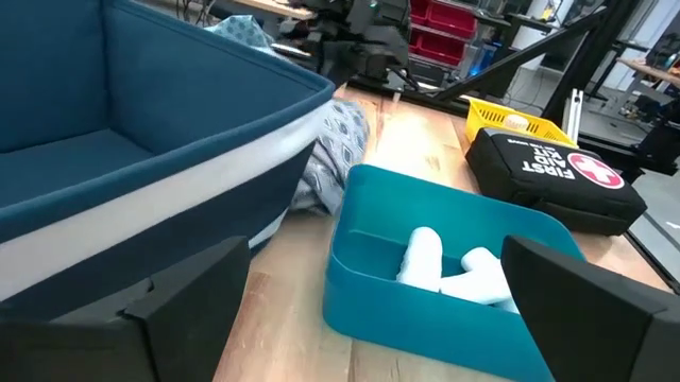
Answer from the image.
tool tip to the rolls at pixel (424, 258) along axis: 137 mm.
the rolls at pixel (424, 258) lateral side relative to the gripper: Right.
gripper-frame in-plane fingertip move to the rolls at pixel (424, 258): Right 52 mm, down 82 mm.
